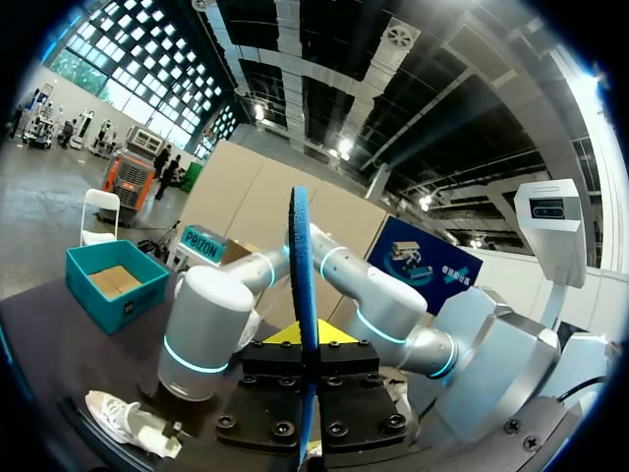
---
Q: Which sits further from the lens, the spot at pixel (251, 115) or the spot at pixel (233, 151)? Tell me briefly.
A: I think the spot at pixel (251, 115).
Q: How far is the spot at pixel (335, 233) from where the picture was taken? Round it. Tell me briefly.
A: 2.2 metres.
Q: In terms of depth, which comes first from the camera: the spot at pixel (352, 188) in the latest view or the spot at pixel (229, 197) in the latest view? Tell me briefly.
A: Going with the spot at pixel (229, 197) in the latest view.
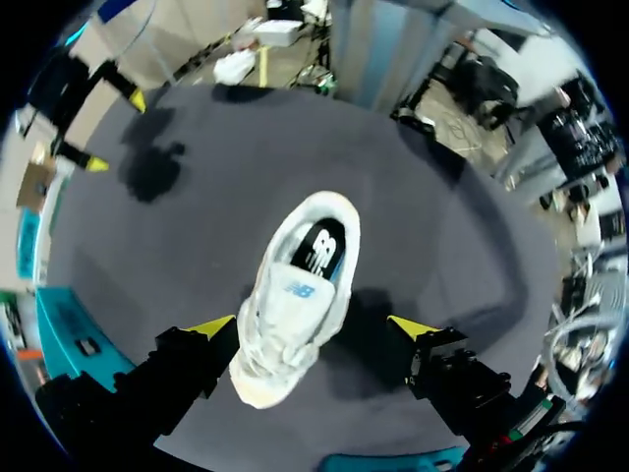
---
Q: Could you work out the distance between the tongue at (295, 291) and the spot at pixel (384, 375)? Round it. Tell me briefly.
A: Straight line: 0.2 metres.
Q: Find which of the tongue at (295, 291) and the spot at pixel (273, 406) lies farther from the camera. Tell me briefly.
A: The more distant is the spot at pixel (273, 406).
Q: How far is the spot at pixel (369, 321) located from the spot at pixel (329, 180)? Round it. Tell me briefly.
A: Just about 0.2 metres.
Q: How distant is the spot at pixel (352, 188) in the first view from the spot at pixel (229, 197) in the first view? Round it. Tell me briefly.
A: Roughly 6.1 metres in a straight line.
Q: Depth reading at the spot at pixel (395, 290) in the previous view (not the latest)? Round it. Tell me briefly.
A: 0.4 metres, roughly.
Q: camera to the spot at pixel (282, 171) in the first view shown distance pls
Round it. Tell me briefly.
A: Its depth is about 2.3 metres.
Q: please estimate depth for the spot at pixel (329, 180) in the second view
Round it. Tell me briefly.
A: The depth is 0.3 metres.
